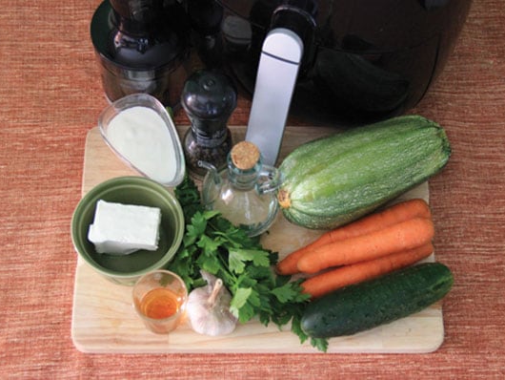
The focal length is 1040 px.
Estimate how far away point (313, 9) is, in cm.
97.3
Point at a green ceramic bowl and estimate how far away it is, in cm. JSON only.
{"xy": [129, 197], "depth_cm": 106.8}
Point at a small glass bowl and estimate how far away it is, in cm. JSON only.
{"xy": [139, 139], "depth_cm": 108.9}
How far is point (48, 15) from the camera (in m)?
1.238
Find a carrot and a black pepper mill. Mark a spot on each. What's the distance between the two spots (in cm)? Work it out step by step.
Carrot: pixel (358, 230), depth ≈ 109.1 cm
Black pepper mill: pixel (208, 119), depth ≈ 102.4 cm
Difference in the image plane ≈ 19.2 cm
Depth difference = 109.1 - 102.4 = 6.7 cm
Total distance = √(difference in the image plane² + depth difference²) = √(19.2² + 6.7²) = 20.3 cm
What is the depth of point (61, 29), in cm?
123.1
